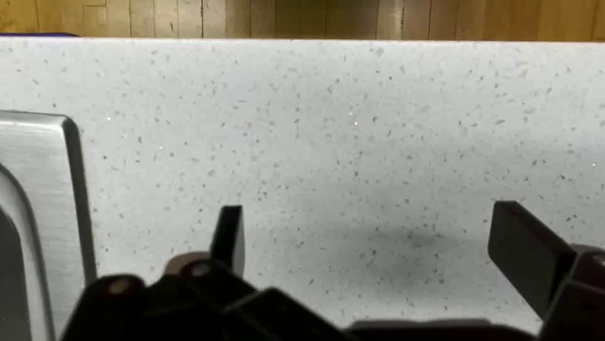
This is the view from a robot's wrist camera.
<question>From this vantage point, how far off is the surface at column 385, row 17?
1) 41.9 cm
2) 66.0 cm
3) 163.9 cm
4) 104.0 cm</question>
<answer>4)</answer>
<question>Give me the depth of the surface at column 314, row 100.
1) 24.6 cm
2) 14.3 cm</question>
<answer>1)</answer>
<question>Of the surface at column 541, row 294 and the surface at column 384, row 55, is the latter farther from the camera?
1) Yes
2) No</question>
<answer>1)</answer>
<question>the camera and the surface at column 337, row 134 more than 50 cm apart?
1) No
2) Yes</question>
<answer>1)</answer>
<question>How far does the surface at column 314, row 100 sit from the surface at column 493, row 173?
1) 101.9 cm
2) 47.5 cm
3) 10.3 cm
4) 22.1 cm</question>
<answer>3)</answer>
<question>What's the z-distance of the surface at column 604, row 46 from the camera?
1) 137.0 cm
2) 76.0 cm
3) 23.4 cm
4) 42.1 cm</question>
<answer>3)</answer>
